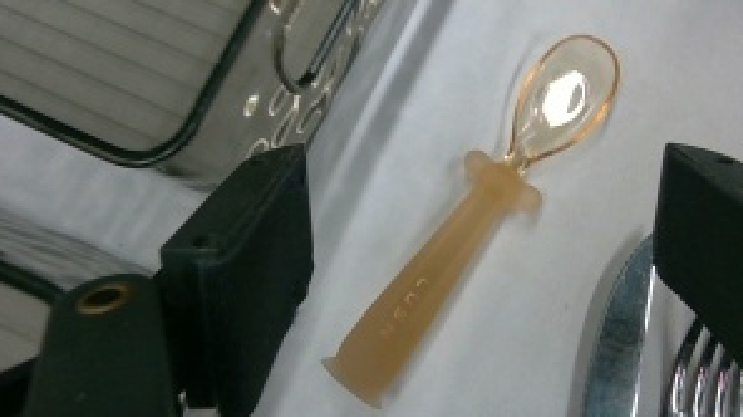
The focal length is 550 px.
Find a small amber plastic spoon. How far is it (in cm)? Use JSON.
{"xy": [566, 96], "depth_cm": 18.8}
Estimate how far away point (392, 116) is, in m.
0.18
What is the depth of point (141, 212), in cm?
17.3
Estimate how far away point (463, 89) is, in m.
0.19
